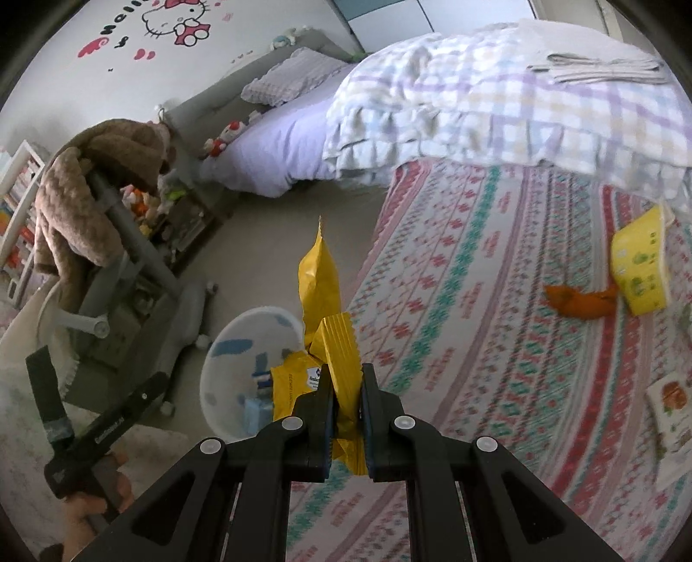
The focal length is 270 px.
Of the yellow wrapper at pixel (322, 281) and the bed at pixel (476, 281), nearest the camera position is the yellow wrapper.
From the viewpoint of this photo, pixel (327, 216) is 38.0 in away.
From the yellow wrapper at pixel (322, 281) to the bed at pixel (476, 281) it is 6.7 in.
Relative to the camera, pixel (308, 115) sits at a depth of 22.4 in.
The range from the camera to pixel (259, 274) is 37.9 in.
